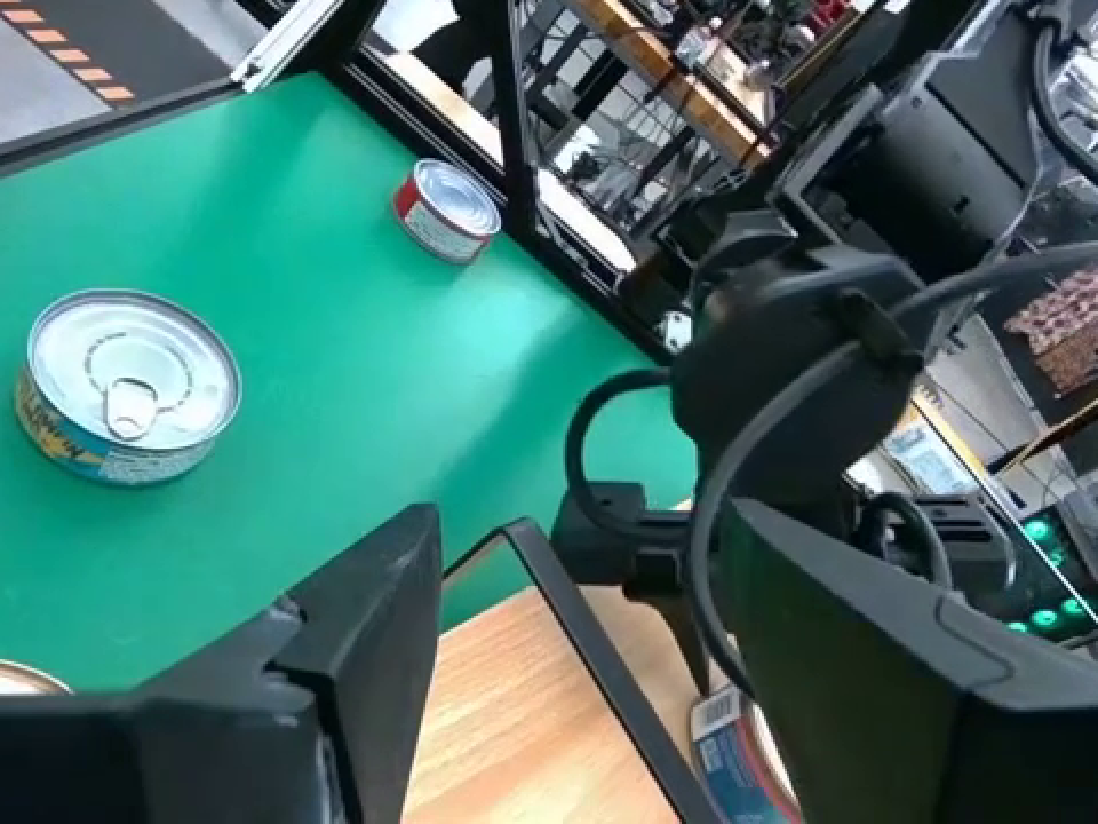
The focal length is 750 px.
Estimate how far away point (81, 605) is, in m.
0.280
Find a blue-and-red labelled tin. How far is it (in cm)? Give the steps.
Position in the image: (444, 207)
Endpoints: (408, 180), (486, 244)
Span in the image = √((486 - 408)² + (244 - 180)²) = 101 px
Actual span ≈ 7.6 cm
Distance from the camera = focal length × actual span / span in the image = 750 × 7.6 / 101 = 56.4 cm
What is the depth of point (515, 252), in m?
0.676
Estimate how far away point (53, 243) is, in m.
0.371
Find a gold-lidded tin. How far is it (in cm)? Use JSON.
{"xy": [129, 390], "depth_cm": 31.8}
